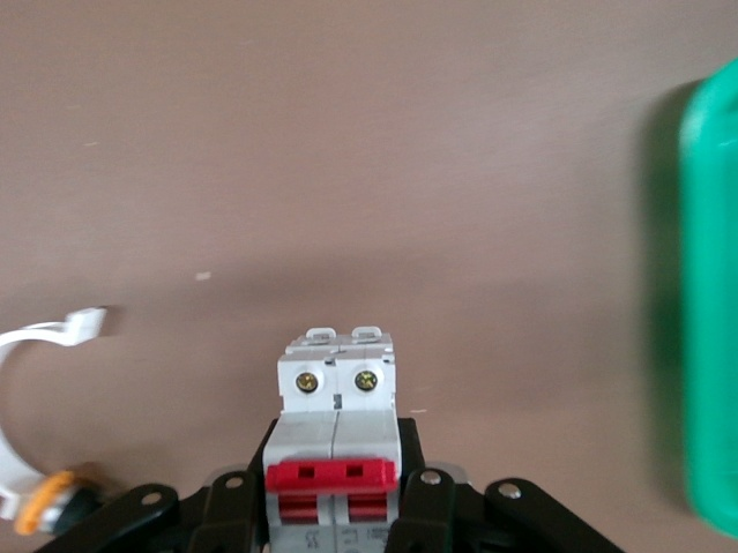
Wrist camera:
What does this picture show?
It shows a white circuit breaker with a red lever between the black fingers of a gripper, above a brownish surface with a green object partly visible on the right.
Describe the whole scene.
A black gripper at the bottom of the view holds a white two-pole circuit breaker with a red switch lever. Behind it is a plain brownish surface, with part of a bright green object at the right edge. At the lower left there is a curved white item and something orange and dark beside the gripper.
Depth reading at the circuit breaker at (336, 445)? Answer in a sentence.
Looking through the camera, the circuit breaker at (336, 445) is about 4.7 in away.
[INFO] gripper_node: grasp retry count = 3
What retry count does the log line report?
3 retries
